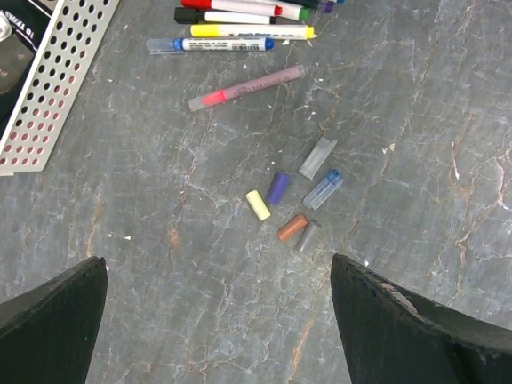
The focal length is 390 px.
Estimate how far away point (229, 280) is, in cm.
40.7
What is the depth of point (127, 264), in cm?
44.3
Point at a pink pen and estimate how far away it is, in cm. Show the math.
Location: (290, 73)
Opposite edges: (189, 106), (304, 69)
Span in the image = √((304 - 189)² + (106 - 69)²) = 121 px
Actual span ≈ 11.9 cm
Depth = focal length × actual span / span in the image = 390 × 11.9 / 121 = 38.4 cm
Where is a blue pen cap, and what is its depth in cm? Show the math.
Location: (280, 182)
Opposite edges: (272, 203), (283, 173)
Span in the image = √((283 - 272)² + (203 - 173)²) = 32 px
Actual span ≈ 3.1 cm
Depth = focal length × actual span / span in the image = 390 × 3.1 / 32 = 37.8 cm
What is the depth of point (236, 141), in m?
0.39
